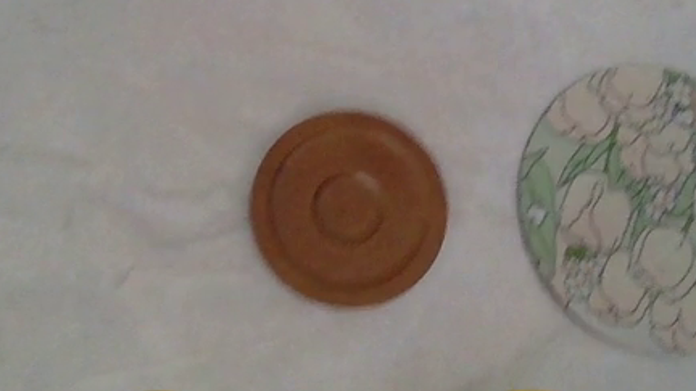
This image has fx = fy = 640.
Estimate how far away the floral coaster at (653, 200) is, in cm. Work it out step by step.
Real size ≈ 17.7 cm
Edges: (653, 66), (653, 351)
Apparent size = 351 − 66 = 285 px
Distance = focal length × real size ÷ apparent size = 640 × 17.7 ÷ 285 = 39.7 cm
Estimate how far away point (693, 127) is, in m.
0.399
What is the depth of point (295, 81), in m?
0.362
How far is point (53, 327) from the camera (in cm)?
32.2
